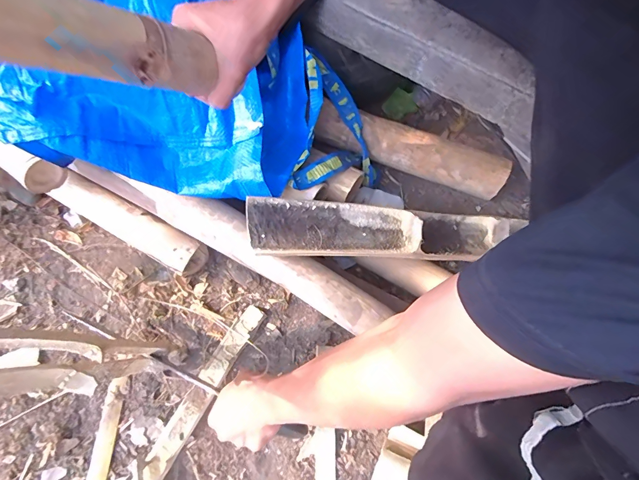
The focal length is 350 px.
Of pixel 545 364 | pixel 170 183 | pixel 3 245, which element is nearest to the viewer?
pixel 545 364

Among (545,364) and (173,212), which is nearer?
(545,364)

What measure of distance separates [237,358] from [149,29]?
0.483 meters

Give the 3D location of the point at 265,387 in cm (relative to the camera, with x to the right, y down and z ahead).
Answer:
(-6.0, 16.4, 38.9)

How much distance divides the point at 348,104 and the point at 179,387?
566 millimetres

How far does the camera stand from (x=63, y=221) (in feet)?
2.327

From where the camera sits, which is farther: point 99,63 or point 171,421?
point 171,421

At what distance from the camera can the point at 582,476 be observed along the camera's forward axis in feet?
0.584

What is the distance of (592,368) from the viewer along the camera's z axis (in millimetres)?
140

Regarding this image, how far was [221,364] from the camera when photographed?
586mm

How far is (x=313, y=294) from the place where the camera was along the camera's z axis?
0.483m

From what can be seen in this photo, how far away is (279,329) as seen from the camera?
24.21 inches

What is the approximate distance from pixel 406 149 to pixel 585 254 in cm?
51.6

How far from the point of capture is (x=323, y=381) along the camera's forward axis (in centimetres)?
28.2

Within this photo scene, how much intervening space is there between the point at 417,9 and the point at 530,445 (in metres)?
0.532

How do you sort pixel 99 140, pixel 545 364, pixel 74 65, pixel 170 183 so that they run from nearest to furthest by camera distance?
1. pixel 545 364
2. pixel 74 65
3. pixel 99 140
4. pixel 170 183

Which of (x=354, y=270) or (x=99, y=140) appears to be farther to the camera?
(x=354, y=270)

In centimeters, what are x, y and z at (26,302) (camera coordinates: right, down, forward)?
(-54.4, 11.6, 64.9)

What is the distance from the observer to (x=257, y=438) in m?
0.443

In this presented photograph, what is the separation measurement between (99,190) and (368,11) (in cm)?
55.9

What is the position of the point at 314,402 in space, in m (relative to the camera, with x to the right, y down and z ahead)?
(-0.004, 0.141, 0.303)

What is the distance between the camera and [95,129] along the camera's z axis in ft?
1.518

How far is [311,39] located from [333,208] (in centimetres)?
30.3
